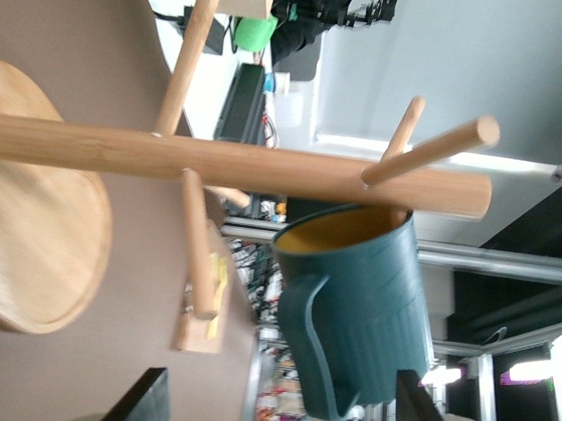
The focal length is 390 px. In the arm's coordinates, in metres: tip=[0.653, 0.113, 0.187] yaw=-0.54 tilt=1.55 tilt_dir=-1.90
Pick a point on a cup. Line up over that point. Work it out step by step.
Cup: at (360, 296)
Where the gripper would land: left of the picture
Gap right in the picture ≈ 0.036 m
Gap up in the picture ≈ -0.029 m
Picture right, in the arm's axes = (cos(yaw), sin(yaw)) = (cos(-0.54), sin(-0.54)) = (0.858, -0.514)
Picture up, in the arm's axes = (-sin(yaw), cos(yaw)) = (0.514, 0.858)
Move = gap right × picture right + gap up × picture up = 0.036 × (0.858, -0.514) + (-0.029) × (0.514, 0.858) = (0.016, -0.043) m
Target = tip + move = (0.653, 0.113) + (0.016, -0.043) = (0.669, 0.070) m
Distance to move = √(0.016² + (-0.043)²) = 0.046 m
Lined up already (within 0.02 m)? 0.046 ≥ 0.02, so no
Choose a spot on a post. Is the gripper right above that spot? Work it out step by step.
Post: at (235, 166)
Where the gripper would land: left of the picture
Gap right in the picture ≈ 0.096 m
Gap up in the picture ≈ -0.025 m
Picture right, in the arm's axes = (cos(yaw), sin(yaw)) = (cos(-0.54), sin(-0.54)) = (0.858, -0.514)
Picture up, in the arm's axes = (-sin(yaw), cos(yaw)) = (0.514, 0.858)
Move = gap right × picture right + gap up × picture up = 0.096 × (0.858, -0.514) + (-0.025) × (0.514, 0.858) = (0.070, -0.071) m
Target = tip + move = (0.653, 0.113) + (0.070, -0.071) = (0.723, 0.042) m
Distance to move = √(0.070² + (-0.071)²) = 0.100 m
Lined up (within 0.02 m)? 0.100 ≥ 0.02, so no
